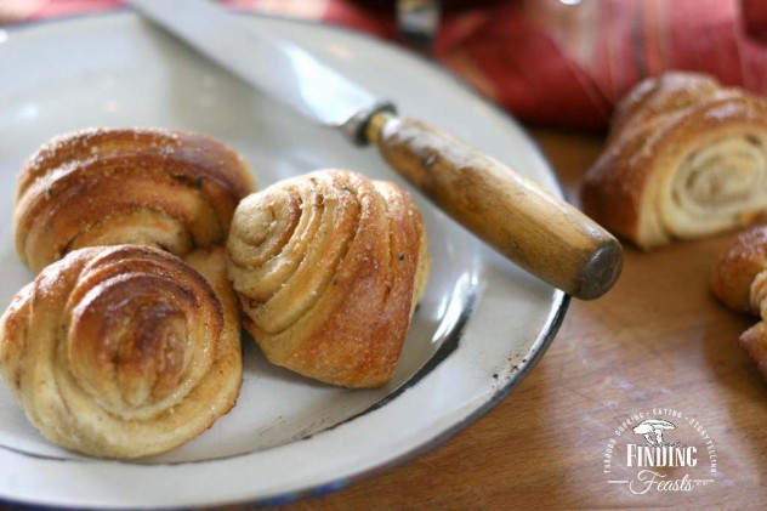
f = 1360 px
* **depth of the spot at [413, 73]:** 60.7 centimeters
* **the wooden knife handle at [503, 208] depth from viewpoint:** 47.2 centimeters
* **depth reading for the baked pastry at [126, 192]:** 47.3 centimeters
* **the spot at [590, 136] vs the spot at [60, 418] depth delta:** 19.8 centimeters
* **true distance the baked pastry at [126, 192] to the wooden knife handle at [503, 208]:** 13.1 centimeters
* **camera range to the spot at [179, 108]:** 60.9 centimeters
* **Euclidean distance the spot at [179, 108] to the spot at [413, 73]:** 10.6 centimeters
* **true distance the spot at [60, 418] to the spot at [590, 136]:** 29.6 centimeters
